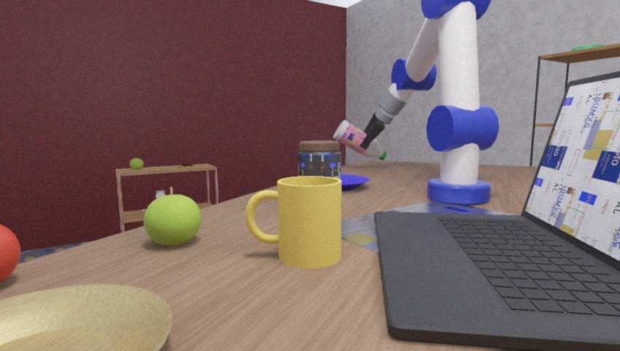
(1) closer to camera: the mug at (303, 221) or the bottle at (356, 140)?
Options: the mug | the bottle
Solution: the mug
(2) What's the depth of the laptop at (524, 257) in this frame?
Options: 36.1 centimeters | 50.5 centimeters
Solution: 36.1 centimeters
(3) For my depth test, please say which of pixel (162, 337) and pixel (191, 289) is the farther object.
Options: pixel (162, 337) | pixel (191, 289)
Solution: pixel (191, 289)
